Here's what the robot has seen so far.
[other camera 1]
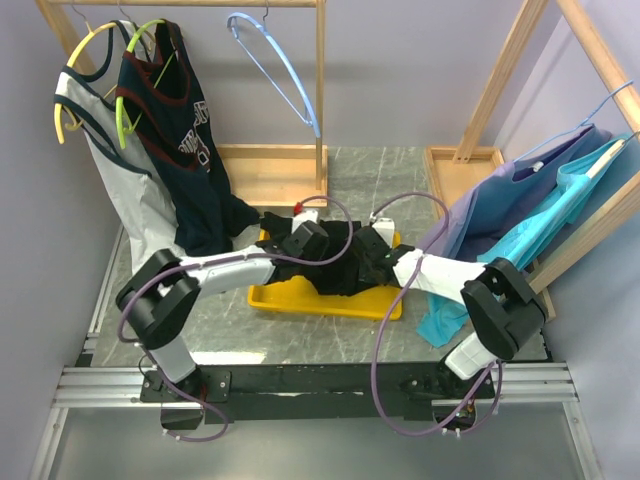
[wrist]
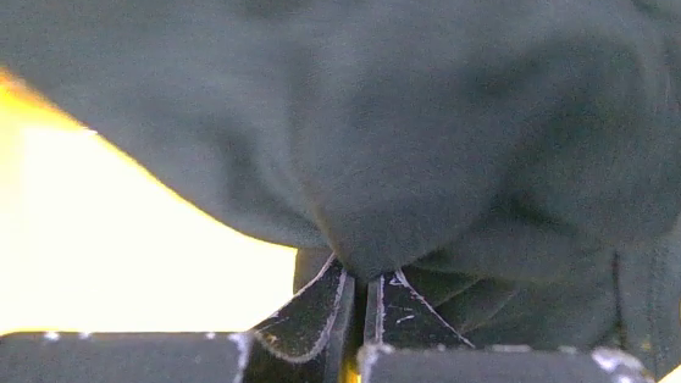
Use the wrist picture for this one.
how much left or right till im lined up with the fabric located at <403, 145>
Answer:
1.0cm right.
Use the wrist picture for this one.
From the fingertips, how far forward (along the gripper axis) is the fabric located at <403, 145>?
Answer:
2.0cm.
